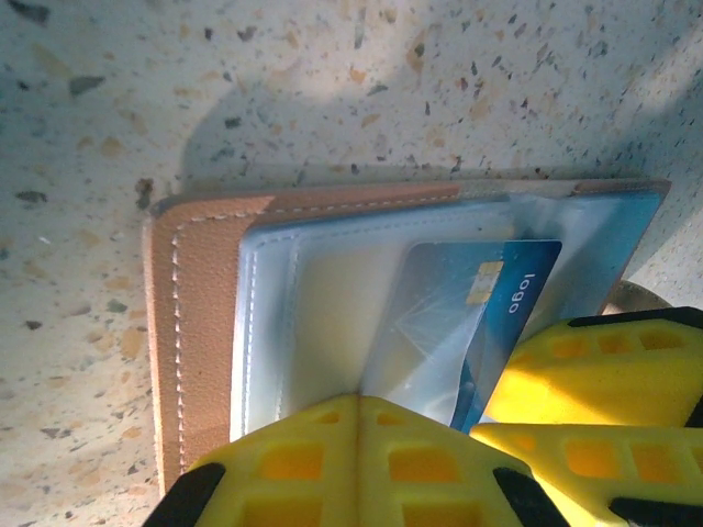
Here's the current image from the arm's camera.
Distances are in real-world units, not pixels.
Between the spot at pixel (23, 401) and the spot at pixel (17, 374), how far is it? around 0.2 in
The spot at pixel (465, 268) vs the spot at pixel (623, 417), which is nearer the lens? the spot at pixel (465, 268)
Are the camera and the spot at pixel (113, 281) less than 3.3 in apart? yes
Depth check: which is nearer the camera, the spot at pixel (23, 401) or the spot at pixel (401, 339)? the spot at pixel (23, 401)
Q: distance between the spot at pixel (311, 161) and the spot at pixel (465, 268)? around 1.8 in
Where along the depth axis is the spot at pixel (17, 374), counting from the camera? around 2.3 in
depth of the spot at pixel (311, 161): around 2.7 in
